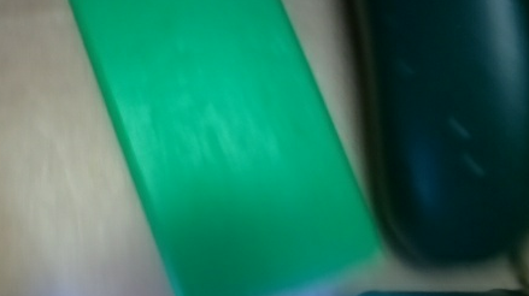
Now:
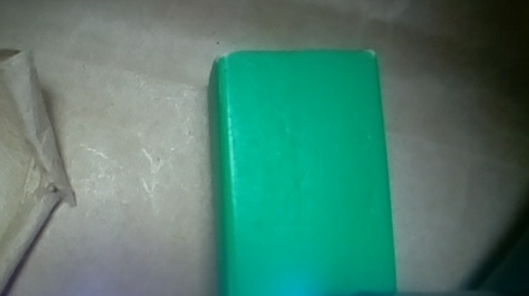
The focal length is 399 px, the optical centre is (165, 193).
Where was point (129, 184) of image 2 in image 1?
[25, 133]
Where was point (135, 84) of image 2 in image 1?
[2, 30]
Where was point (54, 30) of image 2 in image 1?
out of view
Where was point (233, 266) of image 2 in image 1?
[143, 173]
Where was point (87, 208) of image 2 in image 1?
out of view
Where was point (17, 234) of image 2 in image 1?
out of view
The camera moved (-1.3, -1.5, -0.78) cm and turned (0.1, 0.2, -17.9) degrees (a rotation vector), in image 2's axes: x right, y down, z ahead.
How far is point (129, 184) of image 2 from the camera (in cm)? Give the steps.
Same point in image 1: (25, 133)
Lens distortion: small
Without the rotation = (25, 133) rotated by (-0.1, -0.2, 17.9) degrees = (49, 93)
Disparity in y = 93 − 184 = -91 px
Pixels from centre = 93 − 193 = -100 px
Depth = (focal length × move down − pixels from centre × move ahead) / disparity = (399 × (-1.5) − (-100) × (-0.78)) / (-91) = (-598.5 − 78) / (-91) = -676.5 / (-91) = 7.4 cm
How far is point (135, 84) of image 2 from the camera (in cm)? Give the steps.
Same point in image 1: (2, 30)
Lens distortion: small
Without the rotation = (2, 30) rotated by (-0.1, -0.2, 17.9) degrees = (58, -12)
Disparity in y = -12 − 84 = -96 px
Pixels from centre = -12 − 193 = -205 px
Depth = (focal length × move down − pixels from centre × move ahead) / disparity = (399 × (-1.5) − (-205) × (-0.78)) / (-96) = (-598.5 − 159.9) / (-96) = -758.4 / (-96) = 7.9 cm
